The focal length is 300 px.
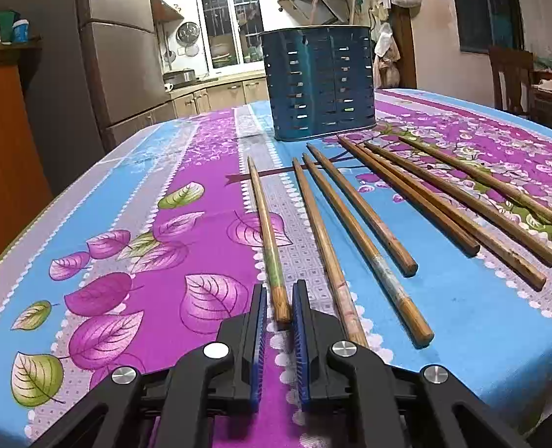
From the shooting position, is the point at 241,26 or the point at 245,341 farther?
the point at 241,26

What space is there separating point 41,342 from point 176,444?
134mm

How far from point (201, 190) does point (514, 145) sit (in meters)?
0.369

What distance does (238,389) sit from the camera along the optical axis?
2.75 inches

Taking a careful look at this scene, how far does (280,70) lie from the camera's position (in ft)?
1.071

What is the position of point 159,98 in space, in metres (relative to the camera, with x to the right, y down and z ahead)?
(-0.512, -0.546, 1.167)

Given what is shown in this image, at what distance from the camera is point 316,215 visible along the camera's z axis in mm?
194

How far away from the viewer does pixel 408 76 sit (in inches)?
56.48

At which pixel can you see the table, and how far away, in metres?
(33,270), 0.186 metres

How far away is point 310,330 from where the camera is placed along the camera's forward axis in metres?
0.090

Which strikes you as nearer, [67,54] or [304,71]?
[304,71]

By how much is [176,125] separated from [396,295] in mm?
665

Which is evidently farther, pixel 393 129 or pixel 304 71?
pixel 393 129

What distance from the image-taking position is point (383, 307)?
0.124m

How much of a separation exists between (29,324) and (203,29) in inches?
150.39

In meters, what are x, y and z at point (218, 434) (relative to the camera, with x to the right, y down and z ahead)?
(-0.019, 0.072, 0.083)

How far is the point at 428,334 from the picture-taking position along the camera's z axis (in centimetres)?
10.0

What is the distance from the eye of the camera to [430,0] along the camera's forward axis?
3.906 ft
